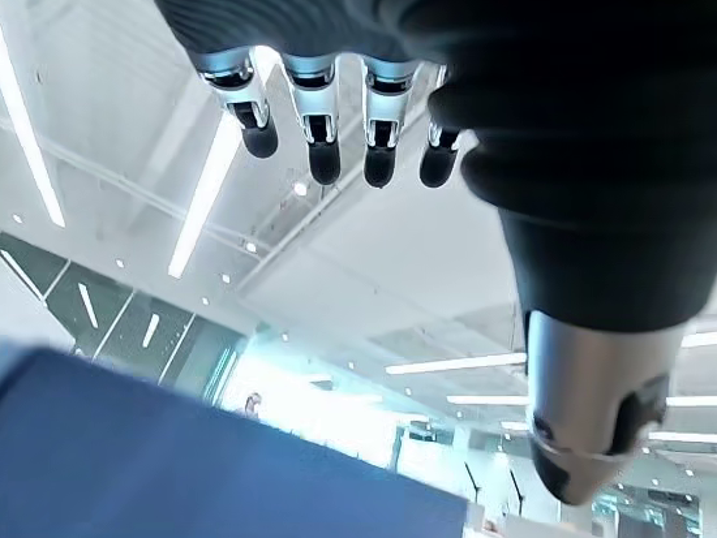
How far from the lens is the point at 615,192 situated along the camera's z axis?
1.87 inches

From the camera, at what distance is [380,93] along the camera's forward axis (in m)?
0.15

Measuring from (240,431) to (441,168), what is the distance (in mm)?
131

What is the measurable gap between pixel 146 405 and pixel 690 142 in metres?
0.09

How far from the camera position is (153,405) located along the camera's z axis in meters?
0.08

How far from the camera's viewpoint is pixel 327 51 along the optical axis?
83mm

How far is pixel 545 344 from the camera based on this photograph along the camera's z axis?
6.5 cm

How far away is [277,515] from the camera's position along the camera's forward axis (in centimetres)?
8.7

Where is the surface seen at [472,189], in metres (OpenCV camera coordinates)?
(0.017, -0.012, 0.061)

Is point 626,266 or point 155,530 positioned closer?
point 626,266

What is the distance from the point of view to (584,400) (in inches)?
2.55

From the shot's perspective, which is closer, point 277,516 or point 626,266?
point 626,266

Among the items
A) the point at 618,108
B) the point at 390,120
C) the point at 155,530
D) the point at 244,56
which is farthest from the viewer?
the point at 390,120

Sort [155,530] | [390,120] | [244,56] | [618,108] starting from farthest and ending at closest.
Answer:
1. [390,120]
2. [244,56]
3. [155,530]
4. [618,108]

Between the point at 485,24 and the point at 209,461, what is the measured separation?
88 mm

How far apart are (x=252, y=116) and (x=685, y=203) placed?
0.434ft

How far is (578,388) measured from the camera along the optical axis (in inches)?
2.53

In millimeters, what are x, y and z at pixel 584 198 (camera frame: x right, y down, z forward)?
(27, -8, 50)

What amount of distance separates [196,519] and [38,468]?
29 mm

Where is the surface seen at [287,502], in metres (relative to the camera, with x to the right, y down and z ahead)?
(-0.016, 0.051, 0.089)

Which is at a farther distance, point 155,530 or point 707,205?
point 155,530

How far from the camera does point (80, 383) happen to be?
77mm

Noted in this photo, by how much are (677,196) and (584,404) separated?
0.04 meters
